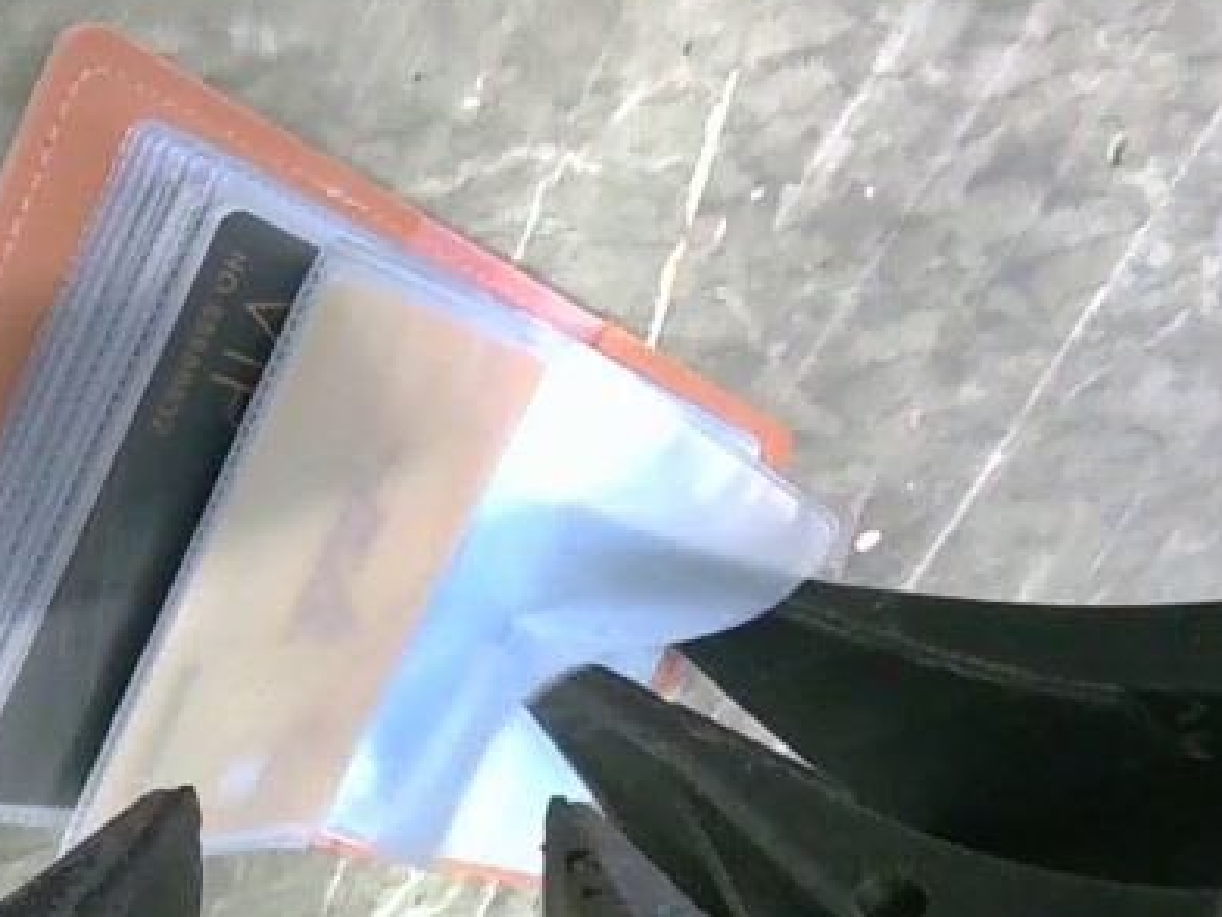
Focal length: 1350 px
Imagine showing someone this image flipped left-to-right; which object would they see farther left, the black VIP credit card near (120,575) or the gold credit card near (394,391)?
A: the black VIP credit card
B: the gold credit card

B

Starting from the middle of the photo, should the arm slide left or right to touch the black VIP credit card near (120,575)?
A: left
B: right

A

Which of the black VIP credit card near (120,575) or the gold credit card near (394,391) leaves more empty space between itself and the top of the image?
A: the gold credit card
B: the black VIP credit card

B

